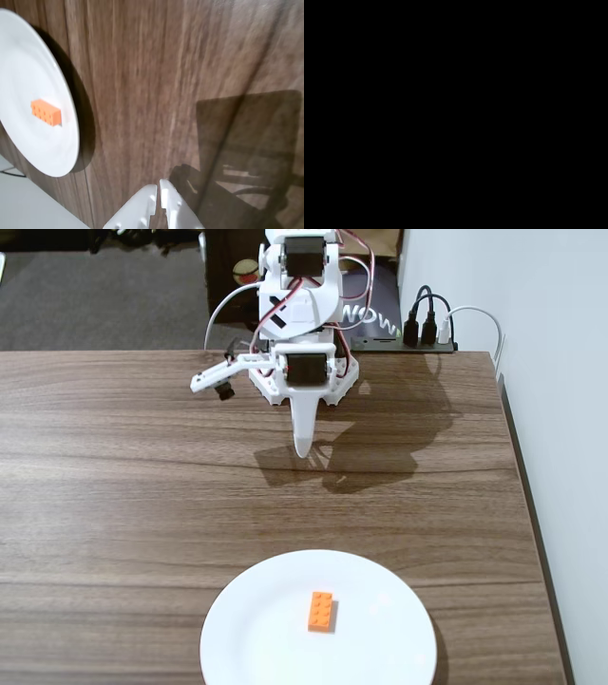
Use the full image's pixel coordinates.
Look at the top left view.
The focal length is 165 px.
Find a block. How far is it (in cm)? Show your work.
Pixel: (46, 112)
Opposite edges: (31, 104), (61, 120)
Span in pixels = sqrt((61 - 31)^2 + (120 - 104)^2) = 34 px
Physical span ≈ 3.8 cm
Depth = focal length * physical span / span in pixels = 165 * 3.8 / 34 = 18.4 cm
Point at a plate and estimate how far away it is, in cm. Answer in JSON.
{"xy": [28, 57], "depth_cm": 18.7}
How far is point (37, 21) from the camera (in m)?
0.170
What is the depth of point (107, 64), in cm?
13.8
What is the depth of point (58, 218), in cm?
33.1
